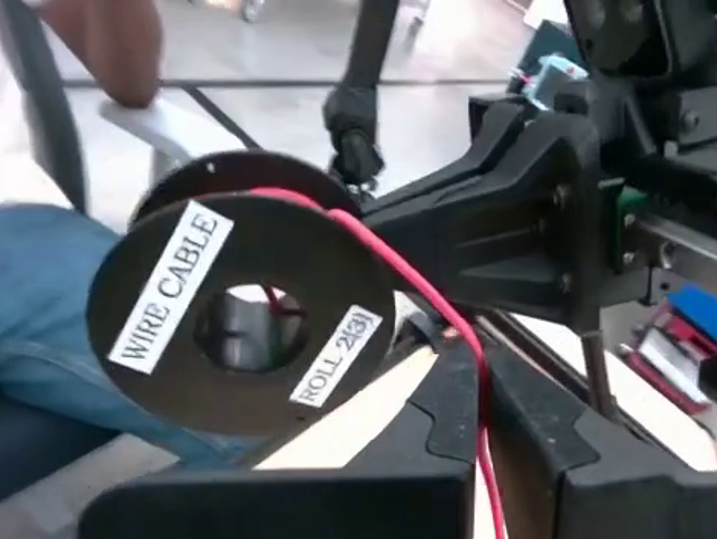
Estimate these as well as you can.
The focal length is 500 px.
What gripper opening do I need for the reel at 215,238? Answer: Roughly 6.4 centimeters
